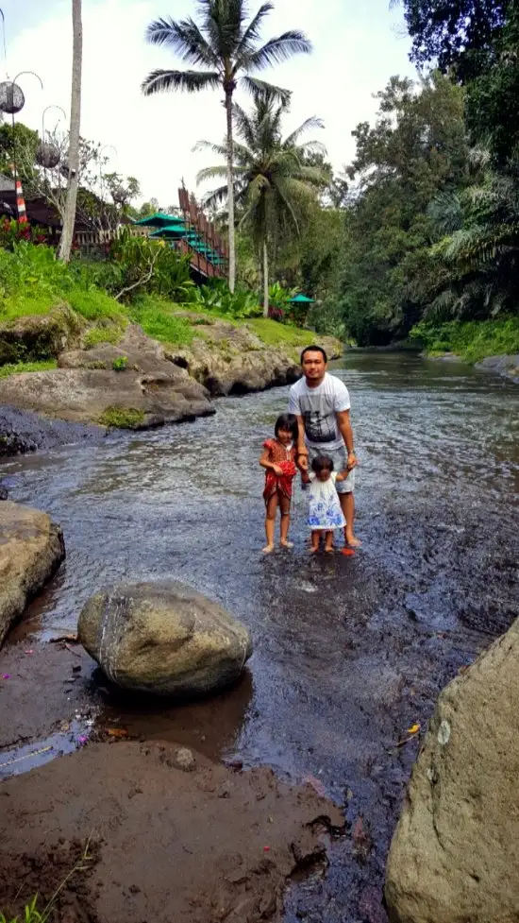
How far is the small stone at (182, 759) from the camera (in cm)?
299.4
